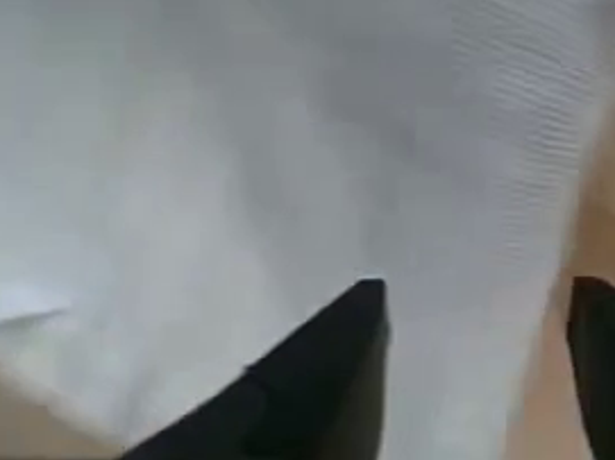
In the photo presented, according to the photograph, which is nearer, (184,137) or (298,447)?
(298,447)

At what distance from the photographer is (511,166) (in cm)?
17.6

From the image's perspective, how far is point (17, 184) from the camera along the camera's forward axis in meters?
0.223

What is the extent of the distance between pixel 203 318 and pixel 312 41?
80 mm

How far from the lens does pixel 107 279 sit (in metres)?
0.216

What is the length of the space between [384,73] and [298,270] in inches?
2.21

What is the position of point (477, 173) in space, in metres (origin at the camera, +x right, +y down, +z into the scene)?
(0.042, -0.014, 0.179)

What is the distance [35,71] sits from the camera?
0.218 metres

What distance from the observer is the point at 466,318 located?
0.183 m

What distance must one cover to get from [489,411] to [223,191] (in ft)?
0.295

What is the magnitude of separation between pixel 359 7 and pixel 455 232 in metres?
0.062

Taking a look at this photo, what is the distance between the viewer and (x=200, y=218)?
0.205 meters

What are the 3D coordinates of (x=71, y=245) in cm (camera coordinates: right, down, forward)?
(-6.5, 0.4, 21.9)

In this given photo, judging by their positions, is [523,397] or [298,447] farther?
[523,397]

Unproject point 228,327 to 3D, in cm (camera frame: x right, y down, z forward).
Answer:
(-2.0, 2.6, 20.5)

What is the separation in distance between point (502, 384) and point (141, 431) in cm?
10.2

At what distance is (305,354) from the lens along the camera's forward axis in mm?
79

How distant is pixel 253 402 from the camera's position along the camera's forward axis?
2.73 inches

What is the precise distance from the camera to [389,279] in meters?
0.188

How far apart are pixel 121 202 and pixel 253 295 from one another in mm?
46
